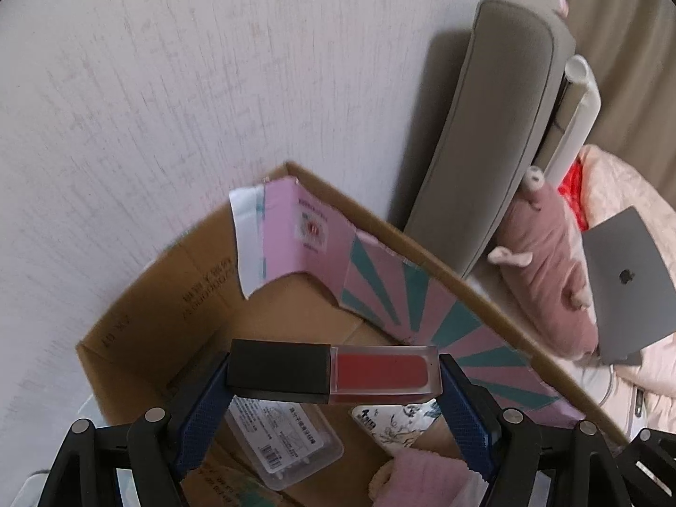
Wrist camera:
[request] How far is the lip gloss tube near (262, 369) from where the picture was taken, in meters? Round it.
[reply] approximately 0.10 meters
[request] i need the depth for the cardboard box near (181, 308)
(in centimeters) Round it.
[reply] approximately 18 centimeters
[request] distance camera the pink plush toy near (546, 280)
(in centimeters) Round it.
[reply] approximately 39 centimeters
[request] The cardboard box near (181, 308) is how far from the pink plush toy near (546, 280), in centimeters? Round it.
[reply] approximately 50 centimeters
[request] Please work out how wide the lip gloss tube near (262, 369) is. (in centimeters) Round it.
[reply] approximately 2 centimeters
